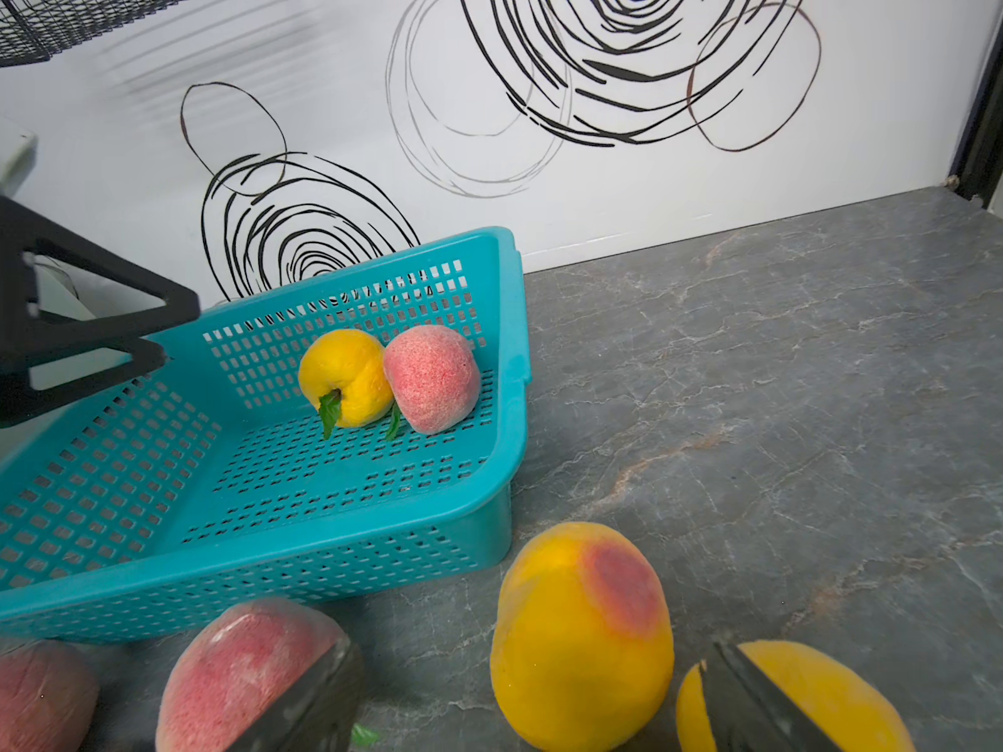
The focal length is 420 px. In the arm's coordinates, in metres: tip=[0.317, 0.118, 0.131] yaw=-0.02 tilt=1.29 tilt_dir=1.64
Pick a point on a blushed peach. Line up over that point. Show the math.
Blushed peach: at (582, 631)
Spot straight below the gripper: (597, 692)
Error right in the image ≈ -0.002 m
Error up in the image ≈ 0.015 m
Image right, in the arm's axes = (cos(yaw), sin(yaw)) = (cos(-0.02), sin(-0.02)) = (1.000, -0.020)
Image up, in the arm's axes = (-sin(yaw), cos(yaw)) = (0.020, 1.000)
Move = error right × image right + error up × image up = -0.002 × (1.000, -0.020) + 0.015 × (0.020, 1.000) = (-0.002, 0.015) m
New position = tip + move = (0.317, 0.118) + (-0.002, 0.015) = (0.315, 0.133) m
Length of the move = √((-0.002)² + 0.015²) = 0.015 m
Lined up to begin with (within 0.02 m)? 0.015 < 0.02, so yes
